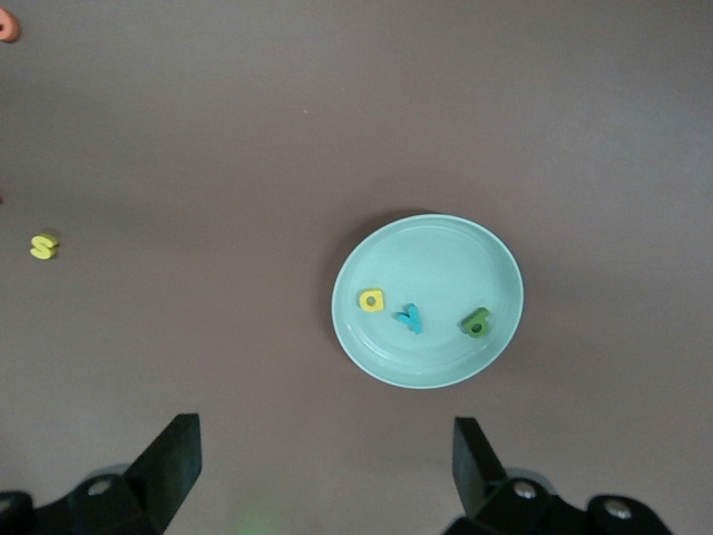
Along the camera's viewing axis, the surface at (x=665, y=232) is 0.450 m out.
Going straight from the green plate @ (x=489, y=252) to the surface at (x=313, y=499) covers 0.396 m.
As far as I can tell, the green plate @ (x=489, y=252) is 0.439 m from the camera.
Between the surface at (x=257, y=211) and the surface at (x=447, y=429), the one lying at greater depth is the surface at (x=447, y=429).
The surface at (x=20, y=244) has a depth from the camera of 0.439 m.
The actual distance between the surface at (x=556, y=18) and the surface at (x=665, y=232) is close to 0.246 m.
